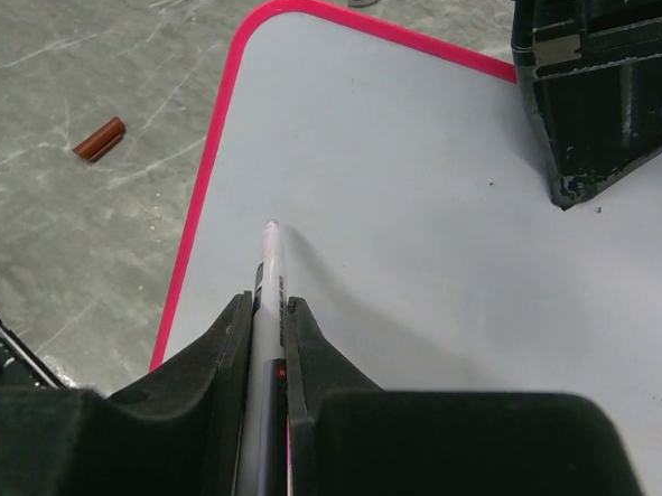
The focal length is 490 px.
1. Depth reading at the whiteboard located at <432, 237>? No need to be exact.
200 millimetres
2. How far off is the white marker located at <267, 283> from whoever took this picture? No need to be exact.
144 millimetres
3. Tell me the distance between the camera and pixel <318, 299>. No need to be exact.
208 millimetres
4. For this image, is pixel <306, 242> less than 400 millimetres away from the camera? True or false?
True
